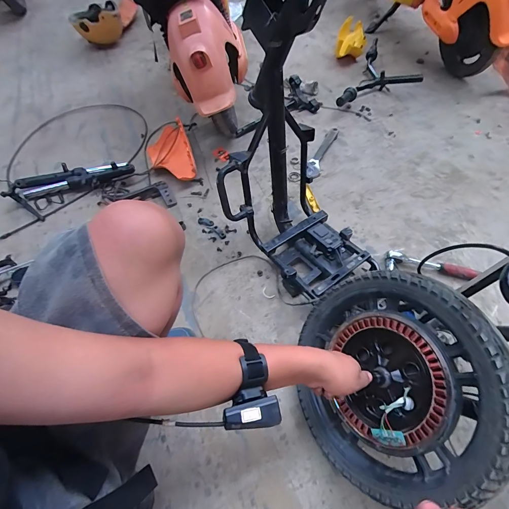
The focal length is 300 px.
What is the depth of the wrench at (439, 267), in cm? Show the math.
Opposite edges: (384, 258), (479, 272)
True size across the line of sight ≈ 26.4 cm
Apparent size = √((479 − 384)² + (272 − 258)²) = 96 px
Depth = focal length × true size / apparent size = 300 × 26.4 / 96 = 82.5 cm
